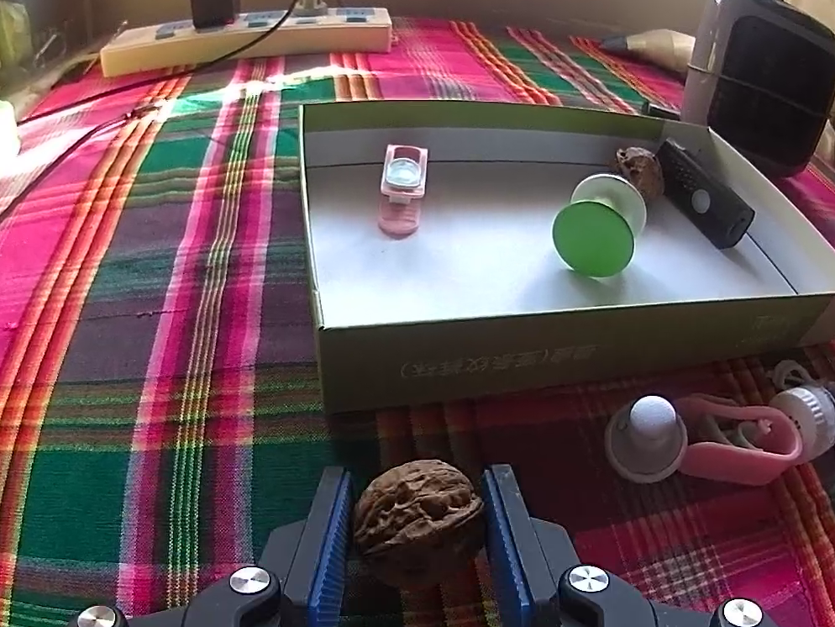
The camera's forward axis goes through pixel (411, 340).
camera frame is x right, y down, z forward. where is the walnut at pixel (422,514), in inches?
(0.1, 1.3, 4.1)

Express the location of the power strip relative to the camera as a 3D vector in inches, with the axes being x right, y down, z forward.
(-2.4, -10.1, 14.0)

